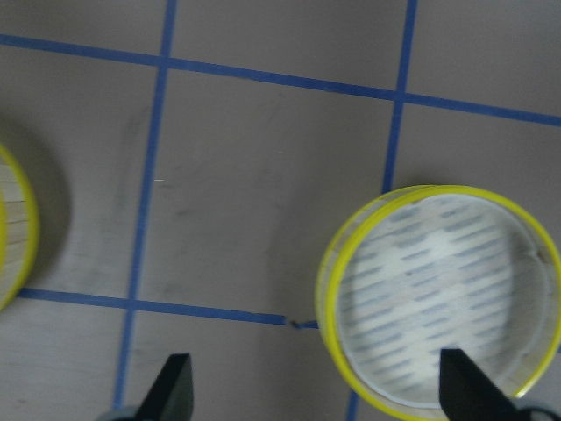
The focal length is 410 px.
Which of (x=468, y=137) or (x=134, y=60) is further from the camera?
(x=468, y=137)

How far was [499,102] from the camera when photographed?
0.417m

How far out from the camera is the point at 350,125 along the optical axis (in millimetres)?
407

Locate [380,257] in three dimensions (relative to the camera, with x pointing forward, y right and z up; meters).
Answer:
(0.391, 0.092, -0.048)

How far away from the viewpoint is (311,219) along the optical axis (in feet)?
1.345

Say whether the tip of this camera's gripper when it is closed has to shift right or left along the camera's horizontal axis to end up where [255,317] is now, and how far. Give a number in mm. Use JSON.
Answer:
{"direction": "left", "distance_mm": 41}

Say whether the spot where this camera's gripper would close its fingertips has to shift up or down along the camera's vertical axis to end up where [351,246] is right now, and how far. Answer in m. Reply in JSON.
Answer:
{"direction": "up", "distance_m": 0.026}

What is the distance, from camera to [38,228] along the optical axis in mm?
388

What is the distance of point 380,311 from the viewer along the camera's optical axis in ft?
1.294

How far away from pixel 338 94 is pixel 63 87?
26.6cm

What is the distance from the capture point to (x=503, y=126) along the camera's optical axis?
1.373 ft

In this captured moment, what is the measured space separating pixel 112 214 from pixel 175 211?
0.061 metres

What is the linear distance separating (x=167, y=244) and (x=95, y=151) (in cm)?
11.3

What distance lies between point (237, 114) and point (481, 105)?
24.9 centimetres

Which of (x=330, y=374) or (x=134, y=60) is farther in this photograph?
(x=330, y=374)

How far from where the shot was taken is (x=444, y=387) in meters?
0.141

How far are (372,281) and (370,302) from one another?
0.065 ft

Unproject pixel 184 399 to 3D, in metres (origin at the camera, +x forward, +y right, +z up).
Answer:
(0.135, -0.034, -0.064)

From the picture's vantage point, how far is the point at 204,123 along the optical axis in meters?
0.397

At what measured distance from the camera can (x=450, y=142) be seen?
1.363ft

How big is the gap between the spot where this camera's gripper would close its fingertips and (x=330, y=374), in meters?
0.285

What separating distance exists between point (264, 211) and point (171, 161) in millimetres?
103

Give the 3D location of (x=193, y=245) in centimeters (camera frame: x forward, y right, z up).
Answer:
(40.1, -9.2, -3.7)

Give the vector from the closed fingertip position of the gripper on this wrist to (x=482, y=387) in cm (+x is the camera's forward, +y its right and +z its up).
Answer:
(-4.3, 4.6, 0.8)
